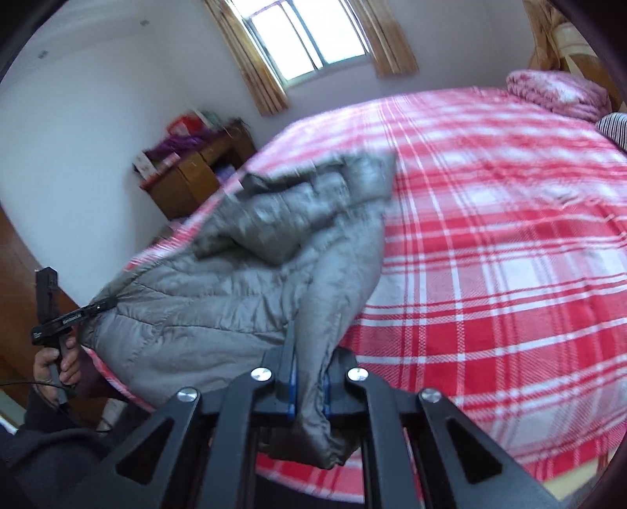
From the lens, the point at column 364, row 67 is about 1.39 metres away.
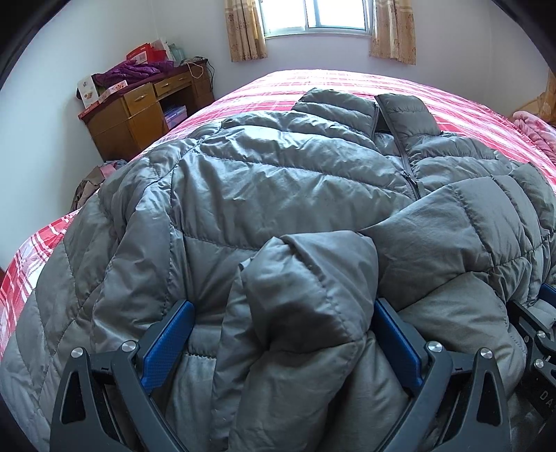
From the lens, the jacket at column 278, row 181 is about 0.11 metres away.
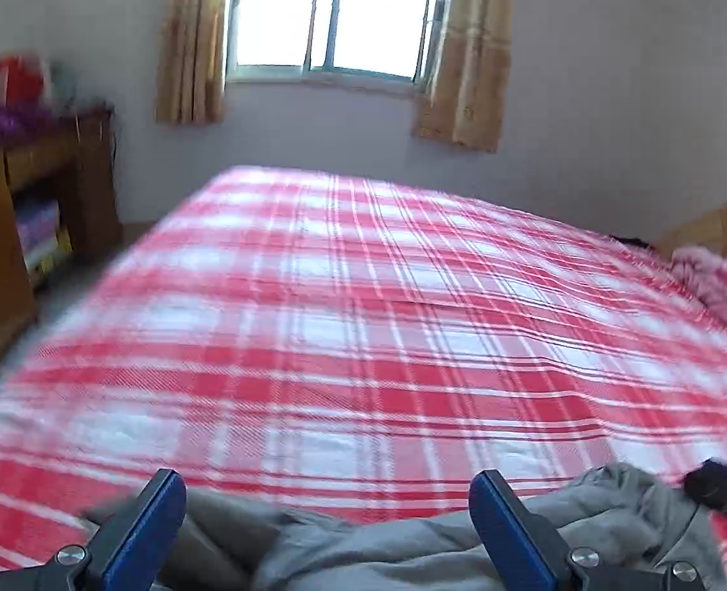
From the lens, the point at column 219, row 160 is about 1.57 metres away.
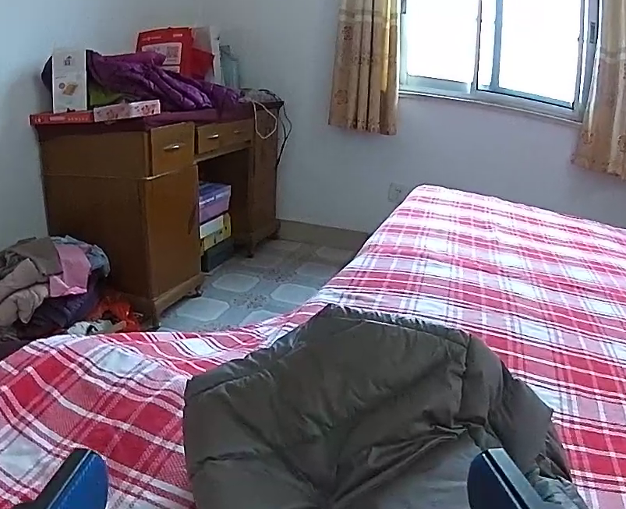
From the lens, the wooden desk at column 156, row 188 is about 1.42 metres away.
